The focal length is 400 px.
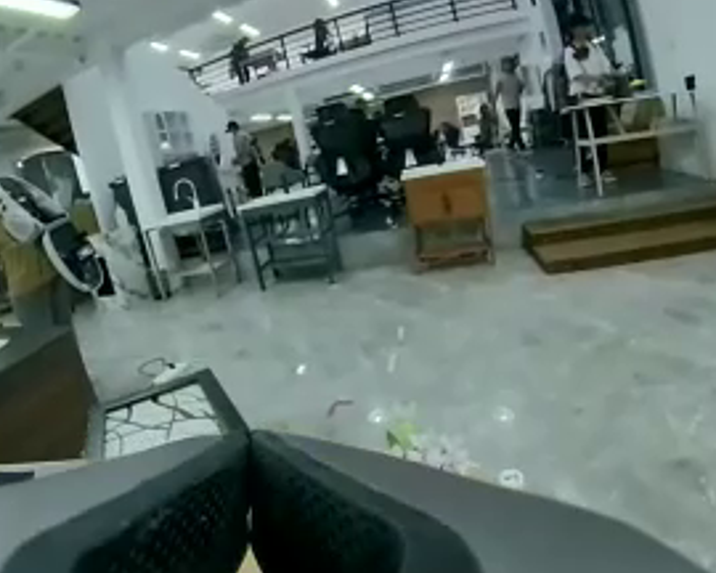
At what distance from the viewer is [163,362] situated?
2391mm

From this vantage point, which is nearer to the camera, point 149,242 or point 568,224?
point 568,224

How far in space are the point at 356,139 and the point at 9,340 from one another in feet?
10.417

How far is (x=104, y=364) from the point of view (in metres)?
2.430

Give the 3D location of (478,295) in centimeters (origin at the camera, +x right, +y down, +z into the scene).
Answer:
(75.3, 6.3, 255.2)

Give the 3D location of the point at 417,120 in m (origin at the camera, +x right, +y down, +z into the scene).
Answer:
(0.566, -1.440, 3.410)

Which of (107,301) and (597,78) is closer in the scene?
(597,78)

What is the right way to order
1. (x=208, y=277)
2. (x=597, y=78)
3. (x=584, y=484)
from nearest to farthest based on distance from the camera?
(x=584, y=484) → (x=597, y=78) → (x=208, y=277)

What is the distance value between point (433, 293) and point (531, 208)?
1.290 m

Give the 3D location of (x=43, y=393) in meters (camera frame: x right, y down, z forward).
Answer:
(-0.846, 0.328, 0.883)

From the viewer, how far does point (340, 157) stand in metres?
3.568

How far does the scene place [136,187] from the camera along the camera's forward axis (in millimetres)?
3535

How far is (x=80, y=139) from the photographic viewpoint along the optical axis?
3.607m

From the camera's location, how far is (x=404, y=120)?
3.438m

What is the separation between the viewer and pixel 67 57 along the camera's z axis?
2.920 metres

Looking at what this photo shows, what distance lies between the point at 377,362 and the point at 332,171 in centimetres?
215.2

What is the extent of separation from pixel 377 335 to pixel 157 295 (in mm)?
2595

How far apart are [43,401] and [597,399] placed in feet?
6.146

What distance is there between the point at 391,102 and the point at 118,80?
107.75 inches

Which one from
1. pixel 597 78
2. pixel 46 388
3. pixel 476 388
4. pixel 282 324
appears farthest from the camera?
pixel 597 78

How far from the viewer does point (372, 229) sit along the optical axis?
348.2 cm

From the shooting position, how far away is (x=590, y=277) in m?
2.431

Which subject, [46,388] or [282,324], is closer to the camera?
[46,388]
